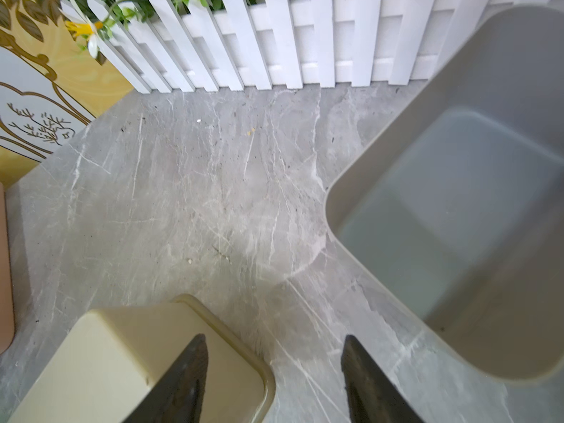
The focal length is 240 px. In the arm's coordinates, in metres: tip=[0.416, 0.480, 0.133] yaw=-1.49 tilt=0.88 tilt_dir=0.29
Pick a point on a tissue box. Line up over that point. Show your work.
Tissue box: at (128, 358)
Going straight down, the gripper lands at: (305, 330)
Gap right in the picture ≈ -0.090 m
Gap up in the picture ≈ -0.012 m
Picture right, in the arm's axes = (cos(yaw), sin(yaw)) = (cos(-1.49), sin(-1.49)) = (0.081, -0.997)
Picture up, in the arm's axes = (-sin(yaw), cos(yaw)) = (0.997, 0.081)
Move = gap right · picture right + gap up · picture up = -0.090 · (0.081, -0.997) + (-0.012) · (0.997, 0.081) = (-0.019, 0.089) m
Goal = tip + move = (0.416, 0.480) + (-0.019, 0.089) = (0.397, 0.569) m
Length of the move = √((-0.019)² + 0.089²) = 0.091 m
Lined up to begin with (within 0.02 m)? 0.091 ≥ 0.02, so no
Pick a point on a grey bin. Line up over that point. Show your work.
Grey bin: at (477, 217)
Going straight down, the gripper lands at: (305, 330)
Gap right in the picture ≈ 0.147 m
Gap up in the picture ≈ 0.083 m
Picture right, in the arm's axes = (cos(yaw), sin(yaw)) = (cos(-1.49), sin(-1.49)) = (0.081, -0.997)
Picture up, in the arm's axes = (-sin(yaw), cos(yaw)) = (0.997, 0.081)
Move = gap right · picture right + gap up · picture up = 0.147 · (0.081, -0.997) + 0.083 · (0.997, 0.081) = (0.095, -0.140) m
Goal = tip + move = (0.416, 0.480) + (0.095, -0.140) = (0.511, 0.340) m
Length of the move = √(0.095² + (-0.140)²) = 0.169 m
Lined up to begin with (within 0.02 m)? 0.169 ≥ 0.02, so no
